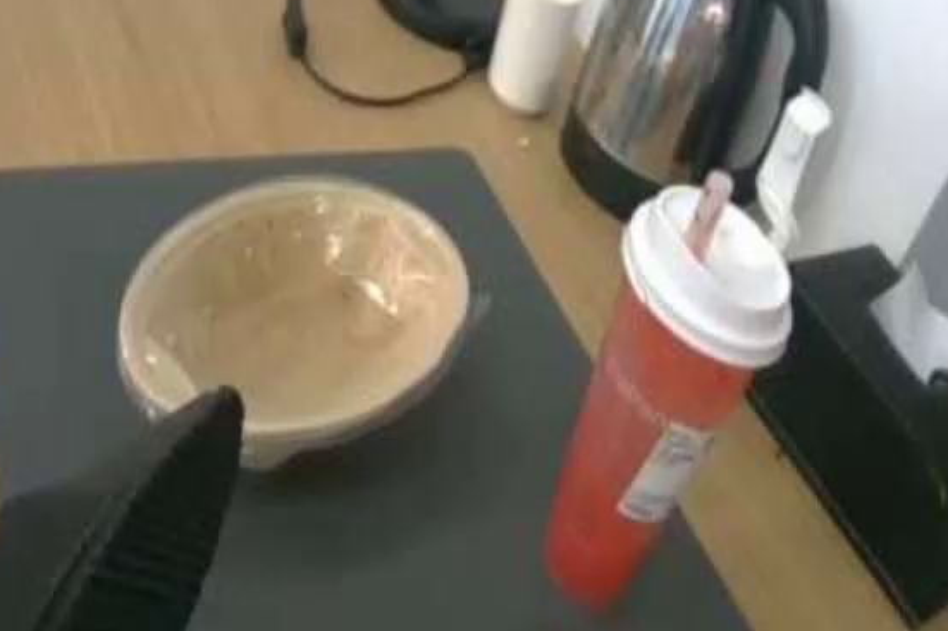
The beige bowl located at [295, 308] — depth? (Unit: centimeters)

53.1cm

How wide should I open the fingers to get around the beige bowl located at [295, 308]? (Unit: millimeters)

215mm

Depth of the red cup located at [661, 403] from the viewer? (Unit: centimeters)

41.4cm

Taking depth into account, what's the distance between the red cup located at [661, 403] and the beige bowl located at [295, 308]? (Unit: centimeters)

24.5cm

